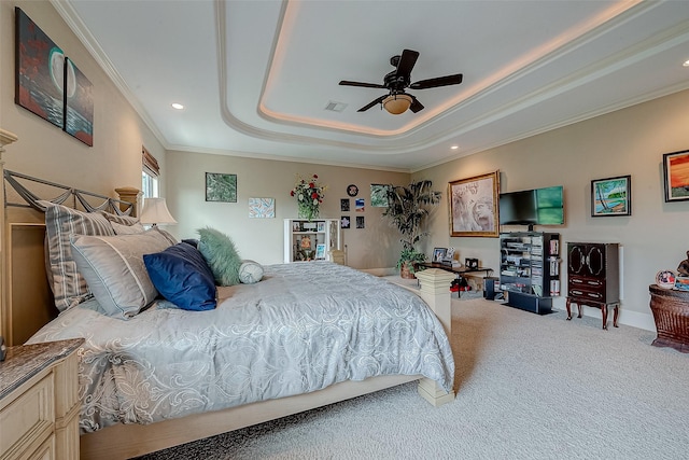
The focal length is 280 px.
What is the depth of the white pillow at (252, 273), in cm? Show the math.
Endpoints: (238, 272), (263, 272)
Actual span: about 19.7 cm
Span in the image = 263 - 238 = 25 px
Depth = focal length * actual span / span in the image = 280 * 19.7 / 25 = 220.6 cm
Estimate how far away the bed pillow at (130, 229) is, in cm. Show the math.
Endpoints: (112, 227), (145, 229)
Actual span: about 22.7 cm
Span in the image = sqrt((145 - 112)^2 + (229 - 227)^2) = 33 px
Depth = focal length * actual span / span in the image = 280 * 22.7 / 33 = 192.6 cm
